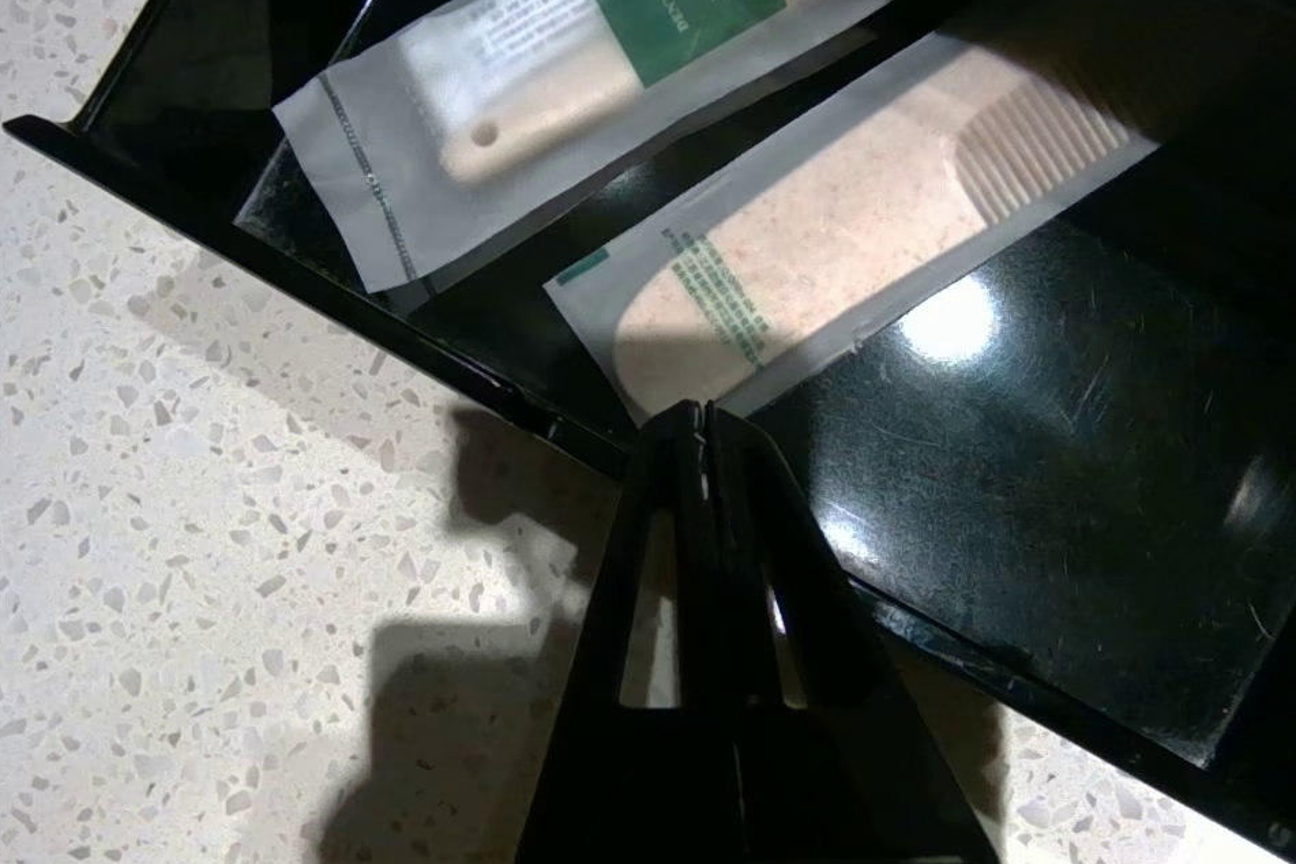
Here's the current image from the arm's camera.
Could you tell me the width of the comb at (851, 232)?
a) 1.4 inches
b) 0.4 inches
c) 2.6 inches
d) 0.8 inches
a) 1.4 inches
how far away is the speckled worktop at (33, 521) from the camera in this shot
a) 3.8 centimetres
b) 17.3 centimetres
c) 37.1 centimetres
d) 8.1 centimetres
b) 17.3 centimetres
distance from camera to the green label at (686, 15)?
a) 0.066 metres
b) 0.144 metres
b) 0.144 metres
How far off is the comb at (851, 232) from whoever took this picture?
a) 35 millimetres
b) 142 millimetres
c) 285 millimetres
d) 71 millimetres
b) 142 millimetres
